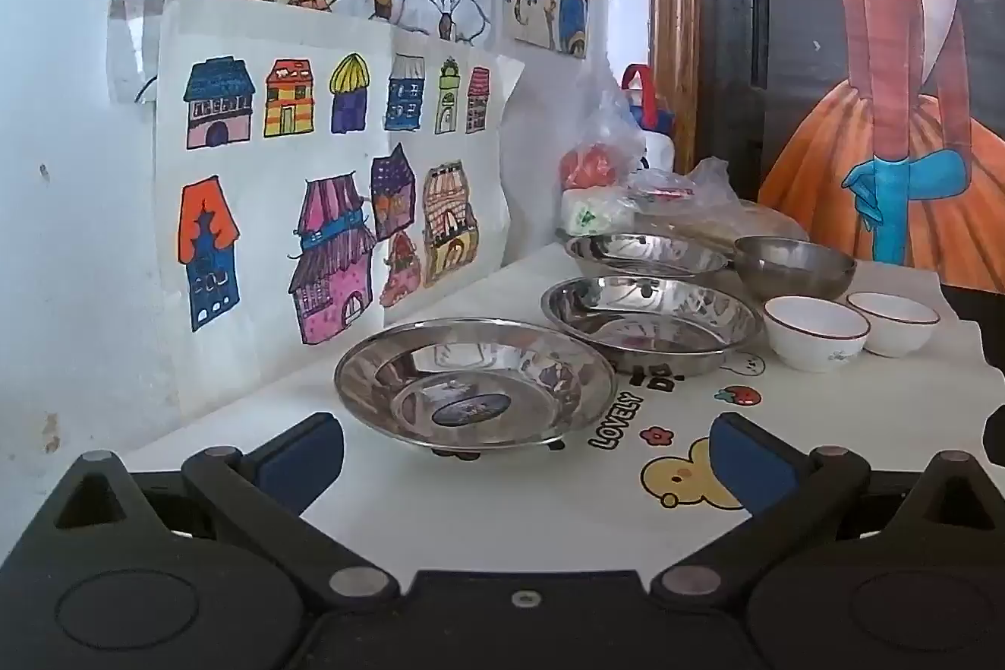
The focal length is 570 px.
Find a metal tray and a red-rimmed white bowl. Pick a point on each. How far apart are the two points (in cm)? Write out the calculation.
Metal tray: pixel (458, 387), depth ≈ 35.6 cm
Red-rimmed white bowl: pixel (833, 342), depth ≈ 35.9 cm
Gap in the image plane ≈ 26.2 cm
Depth gap = 35.9 - 35.6 = 0.3 cm
Straight-line distance = sqrt(gap in the image plane^2 + depth gap^2) = sqrt(26.2^2 + 0.3^2) = 26.2 cm
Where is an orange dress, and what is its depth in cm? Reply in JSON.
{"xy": [977, 235], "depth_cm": 84.4}
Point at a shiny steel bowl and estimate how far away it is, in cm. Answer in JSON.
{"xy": [775, 267], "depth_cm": 49.1}
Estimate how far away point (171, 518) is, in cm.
7.7
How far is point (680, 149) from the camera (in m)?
0.83
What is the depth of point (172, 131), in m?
0.25
